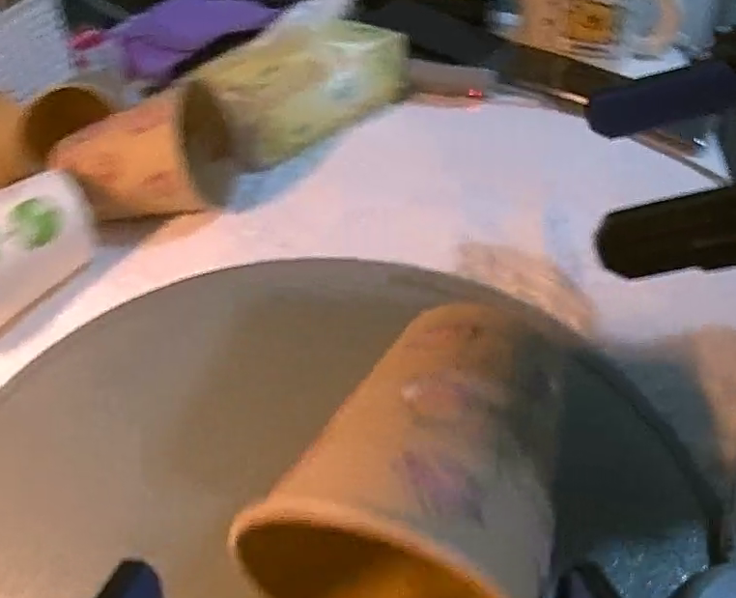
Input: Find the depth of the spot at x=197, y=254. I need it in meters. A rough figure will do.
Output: 0.28 meters
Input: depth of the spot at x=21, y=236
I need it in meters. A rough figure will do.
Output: 0.23 meters
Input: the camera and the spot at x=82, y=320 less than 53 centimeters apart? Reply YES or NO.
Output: YES
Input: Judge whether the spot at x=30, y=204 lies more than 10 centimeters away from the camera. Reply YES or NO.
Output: YES
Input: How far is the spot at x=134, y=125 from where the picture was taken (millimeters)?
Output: 260 millimeters
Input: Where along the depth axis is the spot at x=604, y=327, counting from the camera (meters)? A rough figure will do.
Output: 0.23 meters
